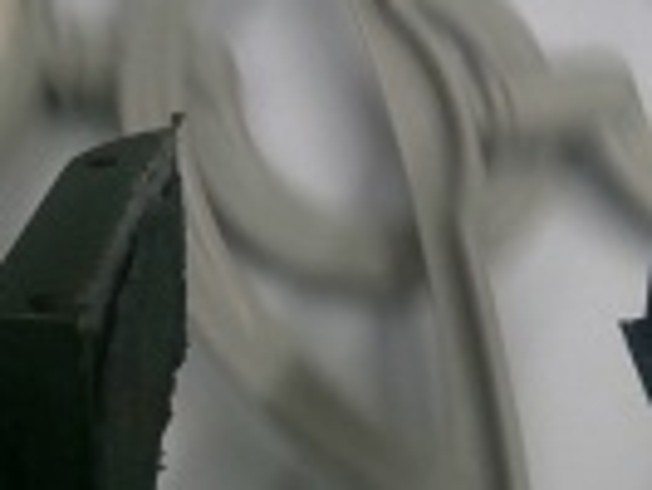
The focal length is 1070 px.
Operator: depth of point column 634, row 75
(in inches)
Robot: 7.4
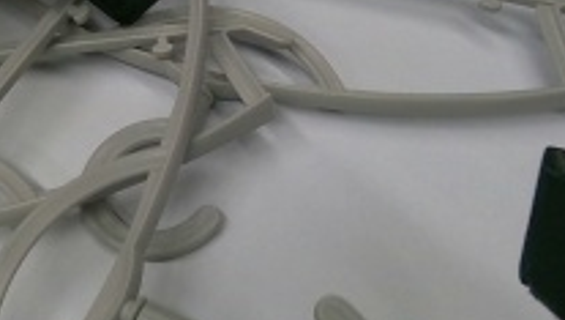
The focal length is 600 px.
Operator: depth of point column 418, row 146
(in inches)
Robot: 10.6
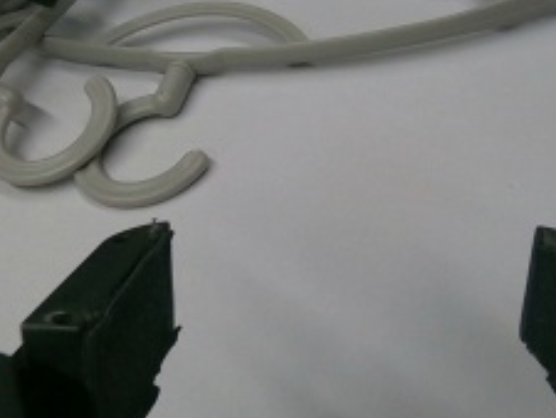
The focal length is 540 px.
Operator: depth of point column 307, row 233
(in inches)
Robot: 7.8
